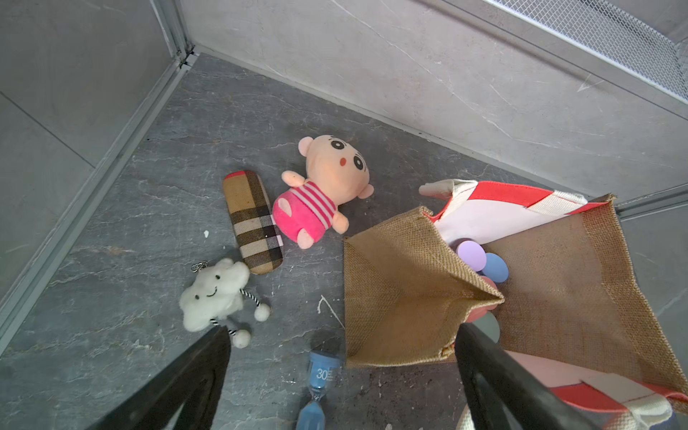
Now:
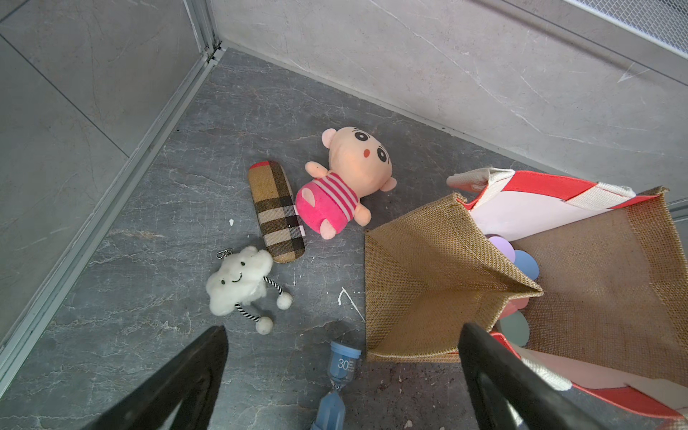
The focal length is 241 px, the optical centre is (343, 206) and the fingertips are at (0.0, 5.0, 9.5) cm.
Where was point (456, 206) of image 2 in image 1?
[423, 219]
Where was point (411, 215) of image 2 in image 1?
[385, 225]
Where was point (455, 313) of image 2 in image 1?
[425, 322]
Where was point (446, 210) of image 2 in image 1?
[414, 222]
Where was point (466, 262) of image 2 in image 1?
[435, 271]
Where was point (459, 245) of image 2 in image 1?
[428, 255]
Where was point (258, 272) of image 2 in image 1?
[234, 285]
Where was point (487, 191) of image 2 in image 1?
[452, 202]
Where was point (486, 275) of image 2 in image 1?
[454, 282]
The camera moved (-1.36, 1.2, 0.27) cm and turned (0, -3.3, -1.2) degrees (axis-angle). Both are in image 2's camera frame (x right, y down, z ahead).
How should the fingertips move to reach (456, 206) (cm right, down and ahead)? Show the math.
Same point in image 1: (423, 219)
Lens distortion: small
Without the rotation = (423, 219) rotated by (0, 3.3, 1.2) degrees = (438, 221)
Parallax in x = 438 - 456 = -18 px
Pixels from centre = 438 - 343 = 95 px
Depth = (focal length × move right - pixels from centre × move ahead) / parallax = (241 × (-1.36) - 95 × 0.27) / (-18) = (-327.76 - 25.65) / (-18) = -353.41 / (-18) = 19.6 cm
Right of the camera = (x - centre x) × depth / focal length = (456 - 343) × 19.6 / 241 = 9.2 cm
Down from the camera = (y - centre y) × depth / focal length = (206 - 206) × 19.6 / 241 = 0.0 cm
From the fingertips = (right, down, depth) - fingertips = (9.2, 0.0, 19.6) - (0.0, 5.0, 9.5) = (9.2, -5.0, 10.1) cm
Is that point where the fingertips would close? no
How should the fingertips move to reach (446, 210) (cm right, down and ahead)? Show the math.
Same point in image 1: (414, 222)
Lens distortion: small
Without the rotation = (414, 222) rotated by (0, 3.3, 1.2) degrees = (429, 224)
Parallax in x = 429 - 446 = -17 px
Pixels from centre = 429 - 343 = 86 px
Depth = (focal length × move right - pixels from centre × move ahead) / parallax = (241 × (-1.36) - 86 × 0.27) / (-17) = (-327.76 - 23.22) / (-17) = -350.98 / (-17) = 20.6 cm
Right of the camera = (x - centre x) × depth / focal length = (446 - 343) × 20.6 / 241 = 8.8 cm
Down from the camera = (y - centre y) × depth / focal length = (210 - 206) × 20.6 / 241 = 0.3 cm
From the fingertips = (right, down, depth) - fingertips = (8.8, 0.3, 20.6) - (0.0, 5.0, 9.5) = (8.8, -4.7, 11.1) cm
Is that point where the fingertips would close? no
